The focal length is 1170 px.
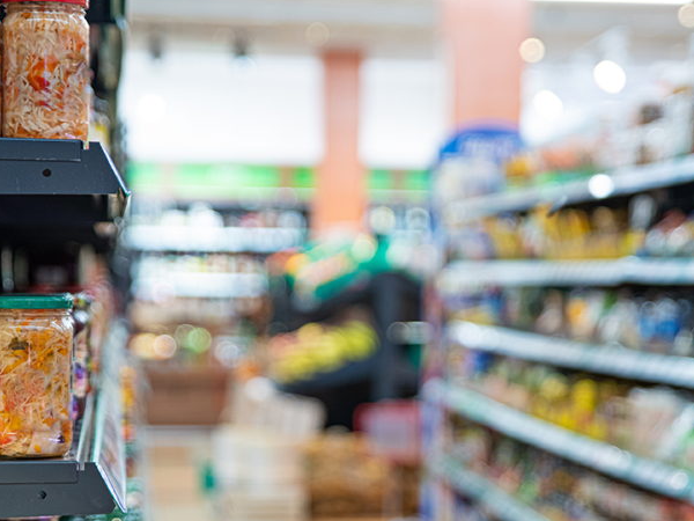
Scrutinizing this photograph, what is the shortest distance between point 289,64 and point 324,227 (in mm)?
2503

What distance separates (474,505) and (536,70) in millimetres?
8892

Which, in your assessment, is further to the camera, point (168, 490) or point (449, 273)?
point (168, 490)

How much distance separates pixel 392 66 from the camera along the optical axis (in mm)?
15156

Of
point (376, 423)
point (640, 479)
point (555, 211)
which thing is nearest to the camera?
point (640, 479)

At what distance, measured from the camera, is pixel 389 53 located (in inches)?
554

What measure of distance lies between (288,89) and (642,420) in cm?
1219

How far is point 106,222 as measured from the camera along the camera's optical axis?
2.73m

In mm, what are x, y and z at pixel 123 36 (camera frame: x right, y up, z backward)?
(-620, 622, -3335)

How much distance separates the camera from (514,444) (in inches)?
219

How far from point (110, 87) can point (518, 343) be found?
2.34 m

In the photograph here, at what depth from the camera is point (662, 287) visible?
4.47 metres

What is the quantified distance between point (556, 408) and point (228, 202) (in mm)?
11502

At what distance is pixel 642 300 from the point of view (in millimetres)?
4422

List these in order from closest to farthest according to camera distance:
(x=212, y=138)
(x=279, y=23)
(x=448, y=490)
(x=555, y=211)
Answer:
(x=555, y=211), (x=448, y=490), (x=279, y=23), (x=212, y=138)

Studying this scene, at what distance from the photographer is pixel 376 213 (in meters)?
16.8

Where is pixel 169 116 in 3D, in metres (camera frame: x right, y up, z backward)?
(-2.32, 1.89, -15.67)

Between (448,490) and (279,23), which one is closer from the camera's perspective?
(448,490)

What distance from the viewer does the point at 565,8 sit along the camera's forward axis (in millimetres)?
11645

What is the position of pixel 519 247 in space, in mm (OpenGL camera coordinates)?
(818, 64, -5487)

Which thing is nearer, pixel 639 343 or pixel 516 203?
pixel 639 343

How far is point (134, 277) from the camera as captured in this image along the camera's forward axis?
344 inches

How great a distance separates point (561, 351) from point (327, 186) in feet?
31.0
